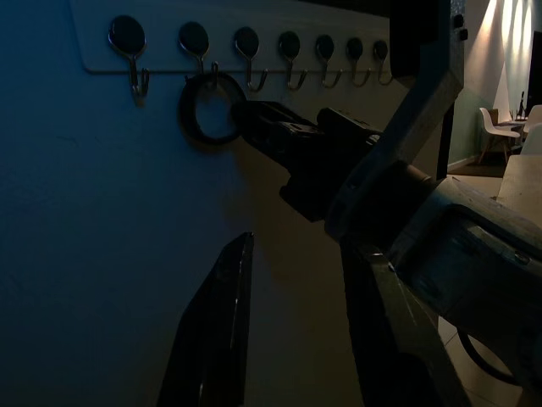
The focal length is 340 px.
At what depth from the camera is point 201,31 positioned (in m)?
0.21

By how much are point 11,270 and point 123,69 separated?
11.9cm

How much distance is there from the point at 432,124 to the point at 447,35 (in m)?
0.04

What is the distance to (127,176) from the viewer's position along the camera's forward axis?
195 mm

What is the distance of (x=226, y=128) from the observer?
0.756ft

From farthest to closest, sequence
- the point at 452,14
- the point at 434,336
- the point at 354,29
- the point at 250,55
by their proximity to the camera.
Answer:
the point at 354,29
the point at 250,55
the point at 452,14
the point at 434,336

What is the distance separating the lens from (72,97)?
0.17 meters

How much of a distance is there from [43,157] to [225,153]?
10.7cm

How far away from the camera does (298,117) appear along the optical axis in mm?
206

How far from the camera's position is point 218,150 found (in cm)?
23.0

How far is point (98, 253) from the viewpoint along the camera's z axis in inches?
7.51

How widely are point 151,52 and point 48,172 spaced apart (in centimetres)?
8.7

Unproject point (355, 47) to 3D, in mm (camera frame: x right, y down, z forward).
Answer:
(78, -143, 307)

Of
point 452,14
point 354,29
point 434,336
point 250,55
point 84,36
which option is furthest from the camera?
point 354,29

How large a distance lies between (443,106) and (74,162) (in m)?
0.18

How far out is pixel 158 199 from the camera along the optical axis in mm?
209

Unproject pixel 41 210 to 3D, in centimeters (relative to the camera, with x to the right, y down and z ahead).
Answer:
(-11.7, 0.3, 17.0)

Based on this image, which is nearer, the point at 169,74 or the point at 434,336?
the point at 434,336

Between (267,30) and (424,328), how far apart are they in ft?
0.76

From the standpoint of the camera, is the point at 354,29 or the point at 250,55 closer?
the point at 250,55

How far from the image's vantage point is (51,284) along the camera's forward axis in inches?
6.99

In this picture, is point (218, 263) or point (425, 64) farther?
point (425, 64)

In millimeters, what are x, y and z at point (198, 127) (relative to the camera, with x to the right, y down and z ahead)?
(-46, -48, 214)
